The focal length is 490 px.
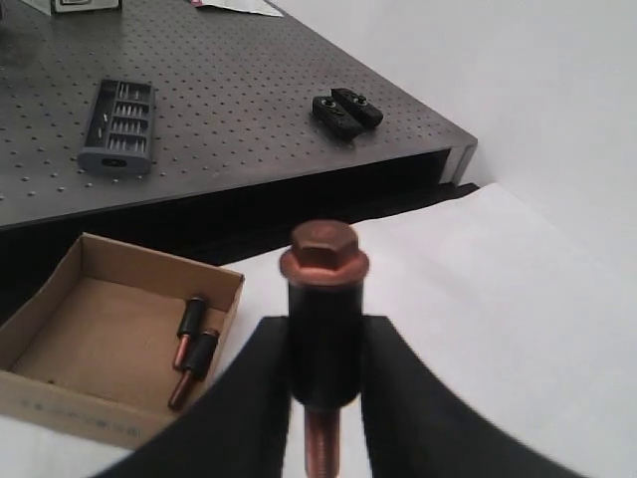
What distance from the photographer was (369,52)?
2.960 feet

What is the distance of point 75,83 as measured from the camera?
602mm

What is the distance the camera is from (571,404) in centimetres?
46.9

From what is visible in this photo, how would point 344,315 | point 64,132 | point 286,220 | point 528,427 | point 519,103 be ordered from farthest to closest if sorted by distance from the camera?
point 519,103
point 286,220
point 64,132
point 528,427
point 344,315

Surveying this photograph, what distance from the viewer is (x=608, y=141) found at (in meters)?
0.625

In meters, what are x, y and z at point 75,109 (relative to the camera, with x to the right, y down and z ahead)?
(-0.274, -0.122, 0.558)

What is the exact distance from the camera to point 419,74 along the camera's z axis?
82.7 centimetres

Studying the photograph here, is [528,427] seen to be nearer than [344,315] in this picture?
No

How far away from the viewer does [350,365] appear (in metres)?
0.111

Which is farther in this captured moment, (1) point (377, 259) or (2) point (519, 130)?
(2) point (519, 130)

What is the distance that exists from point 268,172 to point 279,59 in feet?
1.128

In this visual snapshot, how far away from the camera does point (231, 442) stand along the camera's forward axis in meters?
0.068

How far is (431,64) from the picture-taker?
803 mm

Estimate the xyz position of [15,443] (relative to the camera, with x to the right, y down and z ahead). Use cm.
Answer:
(-20.2, 15.1, 33.0)

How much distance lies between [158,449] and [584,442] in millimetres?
484

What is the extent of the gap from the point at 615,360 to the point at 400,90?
0.526 metres

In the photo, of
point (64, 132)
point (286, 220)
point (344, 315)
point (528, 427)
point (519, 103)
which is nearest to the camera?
point (344, 315)

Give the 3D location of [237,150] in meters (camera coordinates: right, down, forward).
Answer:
(-0.096, -0.078, 0.575)

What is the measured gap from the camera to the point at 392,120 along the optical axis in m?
0.747

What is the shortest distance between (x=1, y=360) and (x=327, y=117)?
1.517ft

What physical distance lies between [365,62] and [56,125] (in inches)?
22.17

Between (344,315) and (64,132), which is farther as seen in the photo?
(64,132)

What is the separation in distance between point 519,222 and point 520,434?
1.119 ft
